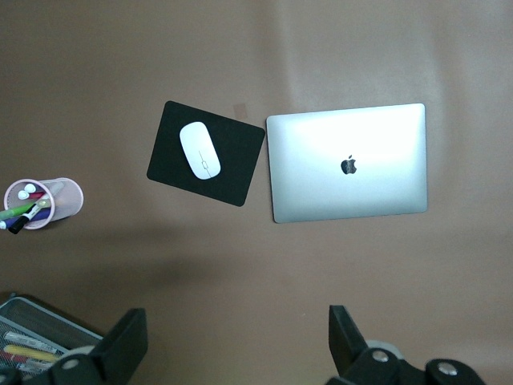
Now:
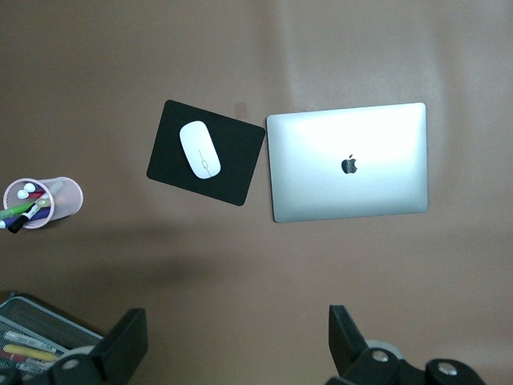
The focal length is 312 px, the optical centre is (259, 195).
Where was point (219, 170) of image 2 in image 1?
[219, 171]
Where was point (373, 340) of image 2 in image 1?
[373, 340]
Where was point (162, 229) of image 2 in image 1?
[162, 230]
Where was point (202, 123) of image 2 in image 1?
[202, 123]
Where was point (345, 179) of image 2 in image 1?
[345, 179]
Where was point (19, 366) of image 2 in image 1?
[20, 366]
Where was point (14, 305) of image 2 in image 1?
[14, 305]
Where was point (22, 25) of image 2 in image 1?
[23, 26]
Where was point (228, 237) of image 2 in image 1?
[227, 237]
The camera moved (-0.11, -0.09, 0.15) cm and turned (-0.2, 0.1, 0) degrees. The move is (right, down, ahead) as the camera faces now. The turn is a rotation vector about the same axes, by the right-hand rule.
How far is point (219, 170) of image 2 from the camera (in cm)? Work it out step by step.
Same point in image 1: (219, 171)
Lens distortion: small
With the camera's turn undone = (219, 171) rotated by (0.2, -0.1, 0) degrees = (218, 170)
Shift in x = 218 − 219 = -1 px, too small to triangulate
Estimated depth ≈ 60.9 cm
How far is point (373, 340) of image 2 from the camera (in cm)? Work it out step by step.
Same point in image 1: (373, 340)
Lens distortion: small
With the camera's turn undone = (373, 340) rotated by (0.2, -0.1, 0) degrees = (372, 339)
Shift in x = 372 − 373 = -1 px, too small to triangulate
Estimated depth ≈ 64.9 cm
